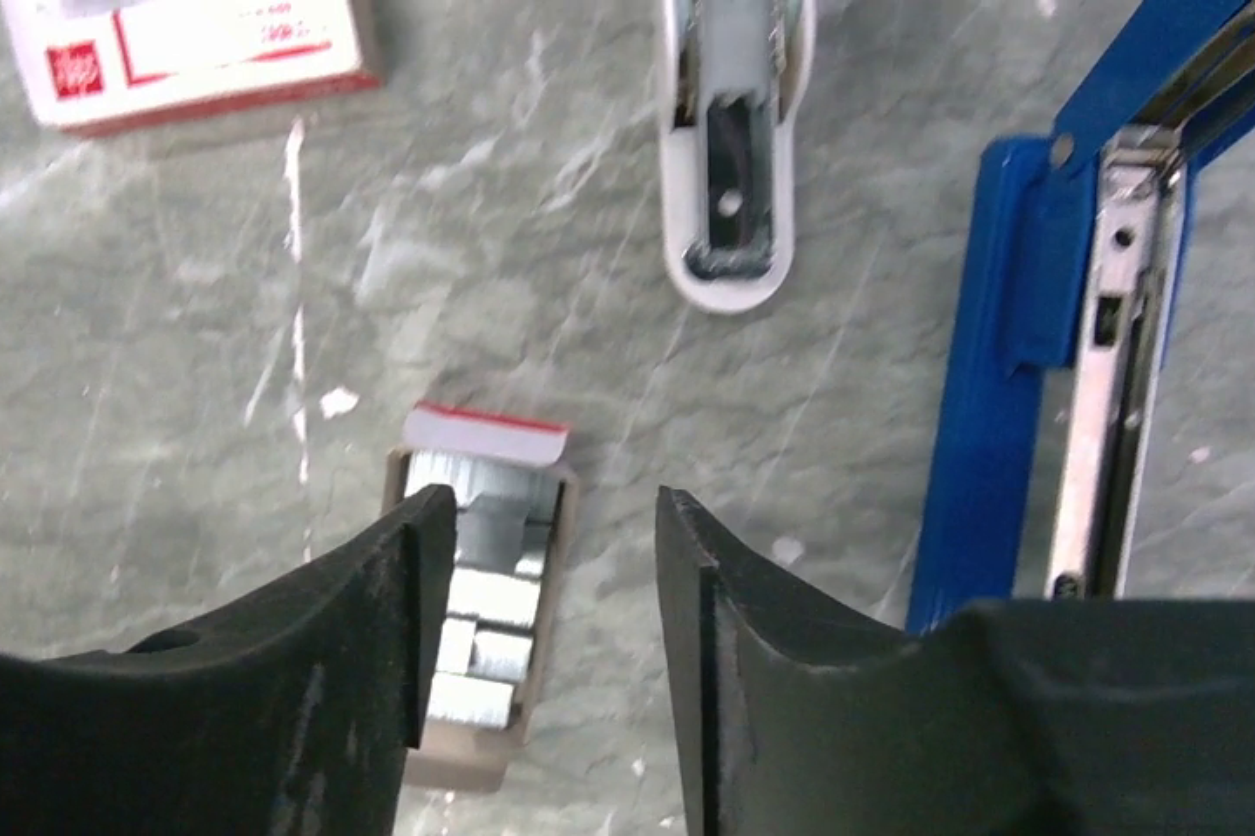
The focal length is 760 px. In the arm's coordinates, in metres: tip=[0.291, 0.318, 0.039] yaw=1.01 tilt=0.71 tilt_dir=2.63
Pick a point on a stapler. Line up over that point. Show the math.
Stapler: pixel (736, 42)
Where the gripper would land: (564, 476)
Offset right in the image ≈ 0.034 m
Offset up in the image ≈ 0.089 m
Image right, in the arm's axes = (cos(yaw), sin(yaw)) = (cos(1.01), sin(1.01)) = (0.532, 0.847)
Image up, in the arm's axes = (-sin(yaw), cos(yaw)) = (-0.847, 0.532)
Move = offset right × image right + offset up × image up = 0.034 × (0.532, 0.847) + 0.089 × (-0.847, 0.532) = (-0.057, 0.076) m
Target = tip + move = (0.291, 0.318) + (-0.057, 0.076) = (0.234, 0.394) m
Distance to move = √((-0.057)² + 0.076²) = 0.095 m
Lined up to begin with (within 0.02 m)? 0.095 ≥ 0.02, so no
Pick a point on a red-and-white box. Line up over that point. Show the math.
Red-and-white box: pixel (131, 61)
Where the gripper would land: (564, 476)
Offset right in the image ≈ -0.086 m
Offset up in the image ≈ 0.088 m
Image right, in the arm's axes = (cos(yaw), sin(yaw)) = (cos(1.01), sin(1.01)) = (0.532, 0.847)
Image up, in the arm's axes = (-sin(yaw), cos(yaw)) = (-0.847, 0.532)
Move = offset right × image right + offset up × image up = -0.086 × (0.532, 0.847) + 0.088 × (-0.847, 0.532) = (-0.120, -0.026) m
Target = tip + move = (0.291, 0.318) + (-0.120, -0.026) = (0.171, 0.292) m
Distance to move = √((-0.120)² + (-0.026)²) = 0.123 m
Lined up to begin with (within 0.02 m)? 0.123 ≥ 0.02, so no
